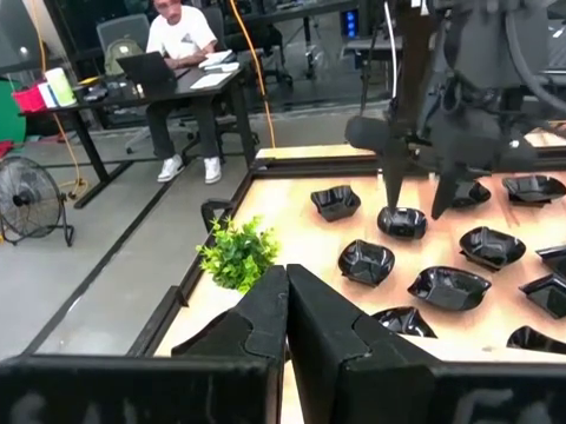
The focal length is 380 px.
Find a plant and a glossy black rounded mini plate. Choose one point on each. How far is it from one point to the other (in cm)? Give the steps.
Plant: pixel (239, 257), depth ~ 54.7 cm
Glossy black rounded mini plate: pixel (368, 259), depth ~ 59.9 cm
Offset across the image ~ 20.1 cm
Depth offset = 59.9 - 54.7 = 5.2 cm
Total distance = sqrt(offset across the image**2 + depth offset**2) = sqrt(20.1**2 + 5.2**2) = 20.8 cm
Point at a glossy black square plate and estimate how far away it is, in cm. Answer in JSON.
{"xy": [551, 292], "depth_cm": 51.0}
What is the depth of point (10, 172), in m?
2.32
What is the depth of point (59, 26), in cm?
339.6
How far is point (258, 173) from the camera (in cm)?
100.8
